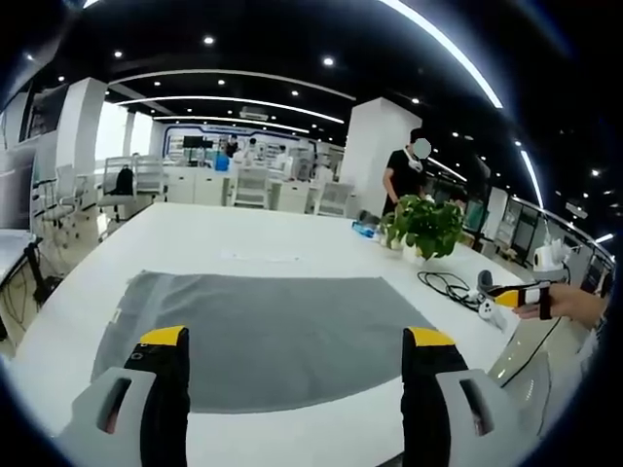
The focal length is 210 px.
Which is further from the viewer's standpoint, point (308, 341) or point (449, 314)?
point (449, 314)

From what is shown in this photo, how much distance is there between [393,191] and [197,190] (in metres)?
2.353

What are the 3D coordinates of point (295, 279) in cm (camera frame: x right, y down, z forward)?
(-2.4, 11.3, 54.5)

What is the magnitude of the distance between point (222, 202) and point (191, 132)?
16.035 ft

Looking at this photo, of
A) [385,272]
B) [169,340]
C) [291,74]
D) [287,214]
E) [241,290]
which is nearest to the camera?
[169,340]

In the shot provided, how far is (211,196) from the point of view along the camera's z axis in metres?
2.535

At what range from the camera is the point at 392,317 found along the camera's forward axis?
1.466 ft

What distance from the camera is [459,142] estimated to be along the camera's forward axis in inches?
128.78

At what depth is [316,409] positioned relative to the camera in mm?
214

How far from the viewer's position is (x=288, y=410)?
207mm

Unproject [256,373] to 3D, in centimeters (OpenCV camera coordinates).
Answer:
(-7.2, 20.5, 25.8)

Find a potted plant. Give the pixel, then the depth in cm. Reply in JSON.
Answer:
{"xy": [426, 226], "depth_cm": 71.1}

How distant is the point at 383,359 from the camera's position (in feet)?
1.042

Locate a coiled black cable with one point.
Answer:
(448, 287)

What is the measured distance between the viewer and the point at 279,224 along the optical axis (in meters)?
0.974

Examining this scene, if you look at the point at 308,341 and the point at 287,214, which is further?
the point at 287,214

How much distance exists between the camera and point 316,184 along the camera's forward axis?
123.11 inches

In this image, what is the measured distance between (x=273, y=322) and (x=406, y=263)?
26.03 inches

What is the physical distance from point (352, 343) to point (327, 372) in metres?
0.090

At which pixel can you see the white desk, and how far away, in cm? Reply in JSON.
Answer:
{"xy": [292, 243], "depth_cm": 77.8}
